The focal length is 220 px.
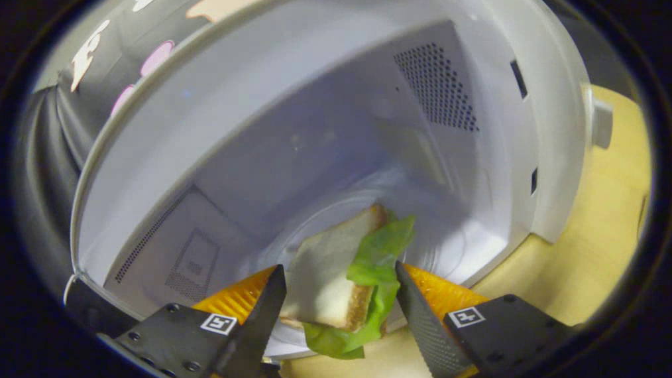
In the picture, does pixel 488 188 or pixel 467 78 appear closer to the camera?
pixel 467 78

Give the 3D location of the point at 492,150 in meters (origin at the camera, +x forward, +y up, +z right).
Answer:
(0.094, 0.023, 0.089)

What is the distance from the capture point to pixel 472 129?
3.86 inches

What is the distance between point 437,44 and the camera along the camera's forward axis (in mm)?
68

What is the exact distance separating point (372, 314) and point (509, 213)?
0.129 metres

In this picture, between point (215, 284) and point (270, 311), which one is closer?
point (270, 311)

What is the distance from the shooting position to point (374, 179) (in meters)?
0.290

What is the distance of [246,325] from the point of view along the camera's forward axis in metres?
0.067

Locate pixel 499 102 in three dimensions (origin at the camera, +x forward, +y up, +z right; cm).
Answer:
(7.4, 4.8, 8.3)

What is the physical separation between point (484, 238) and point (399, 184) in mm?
134

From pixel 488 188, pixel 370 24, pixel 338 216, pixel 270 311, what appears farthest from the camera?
pixel 338 216

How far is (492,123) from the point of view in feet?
0.270

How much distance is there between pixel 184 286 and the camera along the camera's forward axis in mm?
145

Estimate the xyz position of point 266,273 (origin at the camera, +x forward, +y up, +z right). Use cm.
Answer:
(12.7, -6.5, -4.6)

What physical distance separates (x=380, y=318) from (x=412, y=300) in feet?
0.071

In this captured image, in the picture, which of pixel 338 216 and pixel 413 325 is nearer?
pixel 413 325

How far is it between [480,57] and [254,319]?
17.1cm

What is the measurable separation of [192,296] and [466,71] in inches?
11.06

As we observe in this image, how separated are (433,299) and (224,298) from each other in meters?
0.109

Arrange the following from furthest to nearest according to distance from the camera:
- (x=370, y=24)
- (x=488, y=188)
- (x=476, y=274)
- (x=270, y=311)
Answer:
(x=476, y=274), (x=488, y=188), (x=270, y=311), (x=370, y=24)

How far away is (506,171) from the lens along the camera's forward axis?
0.332 ft

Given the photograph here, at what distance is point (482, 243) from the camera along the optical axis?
0.485 ft

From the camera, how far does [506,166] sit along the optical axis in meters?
0.099
